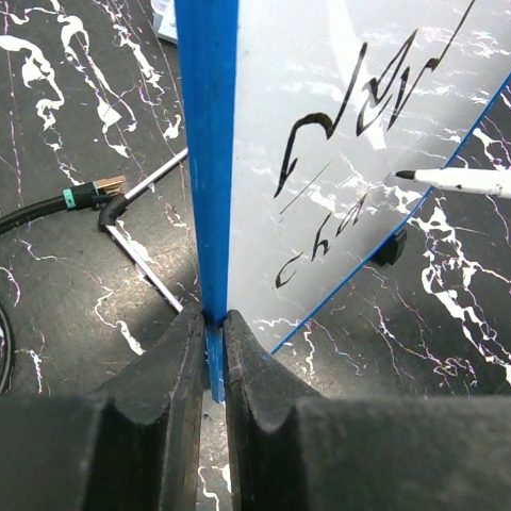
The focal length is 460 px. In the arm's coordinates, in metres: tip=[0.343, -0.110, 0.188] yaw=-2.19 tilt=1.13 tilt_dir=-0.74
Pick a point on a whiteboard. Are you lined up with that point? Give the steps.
Whiteboard: pixel (369, 80)
Where the gripper would land if lowered straight down: (212, 314)
Error right in the picture ≈ 0.016 m
Error up in the picture ≈ 0.041 m
Picture right, in the arm's axes = (cos(yaw), sin(yaw)) = (cos(-2.19), sin(-2.19)) = (-0.580, -0.814)
Picture up, in the arm's axes = (-sin(yaw), cos(yaw)) = (0.814, -0.580)
Move = error right · picture right + error up · picture up = 0.016 · (-0.580, -0.814) + 0.041 · (0.814, -0.580) = (0.024, -0.037) m
Goal = tip + move = (0.343, -0.110) + (0.024, -0.037) = (0.367, -0.147) m
Distance to move = √(0.024² + (-0.037)²) = 0.044 m
Lined up (within 0.02 m)? 0.044 ≥ 0.02, so no
